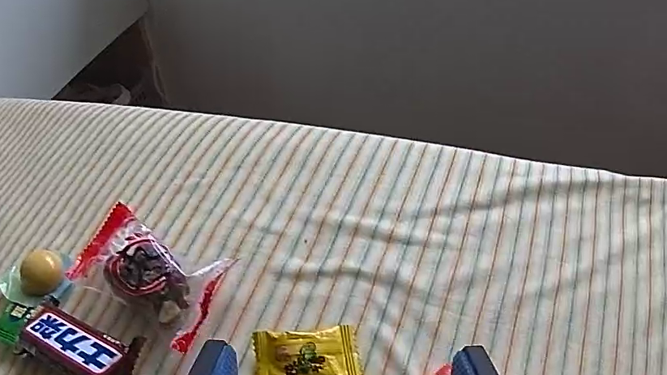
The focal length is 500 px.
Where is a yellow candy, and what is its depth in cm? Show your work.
Pixel: (288, 357)
Endpoints: (257, 361), (357, 354)
Size in the image = √((357 - 257)² + (361 - 354)²) = 100 px
Real size ≈ 4.6 cm
Depth = focal length × real size / size in the image = 500 × 4.6 / 100 = 23.0 cm
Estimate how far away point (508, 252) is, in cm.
25.5
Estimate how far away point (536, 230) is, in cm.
26.4
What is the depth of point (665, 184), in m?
0.27
